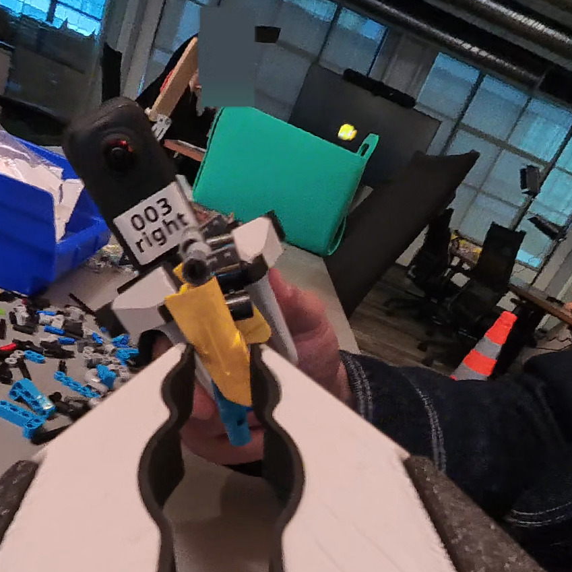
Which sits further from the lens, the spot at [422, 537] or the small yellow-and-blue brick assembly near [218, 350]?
the small yellow-and-blue brick assembly near [218, 350]
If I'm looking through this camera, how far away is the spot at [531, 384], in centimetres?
roughly 44.3 centimetres
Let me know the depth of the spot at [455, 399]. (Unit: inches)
roughly 15.8 inches
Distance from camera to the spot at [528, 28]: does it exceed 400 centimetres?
yes
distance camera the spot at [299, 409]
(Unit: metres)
roughly 0.105 metres
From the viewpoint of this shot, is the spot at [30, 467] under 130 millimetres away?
yes
